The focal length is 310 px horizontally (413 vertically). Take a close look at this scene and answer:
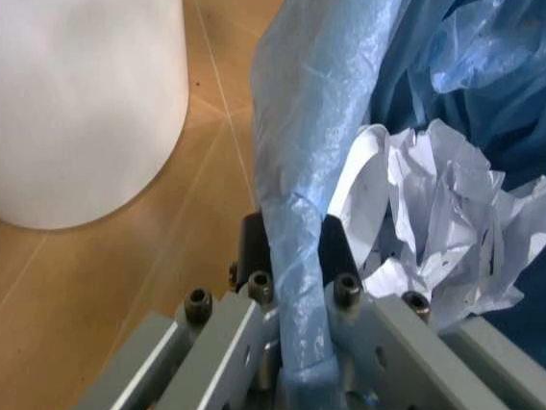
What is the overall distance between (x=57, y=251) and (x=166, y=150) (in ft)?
0.55

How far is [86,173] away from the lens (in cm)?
32.6

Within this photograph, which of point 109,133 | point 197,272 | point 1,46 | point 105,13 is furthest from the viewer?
point 197,272

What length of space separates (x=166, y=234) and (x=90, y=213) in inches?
3.71

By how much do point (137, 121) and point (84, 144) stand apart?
0.06 m

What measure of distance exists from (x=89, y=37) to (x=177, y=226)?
0.701 ft

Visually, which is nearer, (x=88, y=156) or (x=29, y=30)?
(x=29, y=30)

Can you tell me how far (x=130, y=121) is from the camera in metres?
0.32

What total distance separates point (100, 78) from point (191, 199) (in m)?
0.18

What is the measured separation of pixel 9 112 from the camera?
0.778 ft

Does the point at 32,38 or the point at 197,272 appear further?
the point at 197,272

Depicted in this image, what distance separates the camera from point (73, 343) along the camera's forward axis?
1.141ft

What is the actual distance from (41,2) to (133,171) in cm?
19.3

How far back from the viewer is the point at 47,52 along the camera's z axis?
0.22 metres

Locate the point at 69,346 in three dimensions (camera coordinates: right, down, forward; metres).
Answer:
(-0.236, 0.123, 0.346)

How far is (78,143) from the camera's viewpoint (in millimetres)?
294

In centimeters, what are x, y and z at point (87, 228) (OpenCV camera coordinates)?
(-24.2, 2.3, 39.2)

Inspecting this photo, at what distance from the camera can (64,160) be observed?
11.76 inches

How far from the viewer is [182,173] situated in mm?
437

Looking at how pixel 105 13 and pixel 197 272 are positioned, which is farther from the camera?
pixel 197 272

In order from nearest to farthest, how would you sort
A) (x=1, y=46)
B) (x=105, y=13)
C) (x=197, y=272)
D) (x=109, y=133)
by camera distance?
1. (x=1, y=46)
2. (x=105, y=13)
3. (x=109, y=133)
4. (x=197, y=272)

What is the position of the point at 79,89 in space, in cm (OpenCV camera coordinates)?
(-16.6, -7.4, 25.6)

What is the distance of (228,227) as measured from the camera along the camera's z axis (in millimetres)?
422
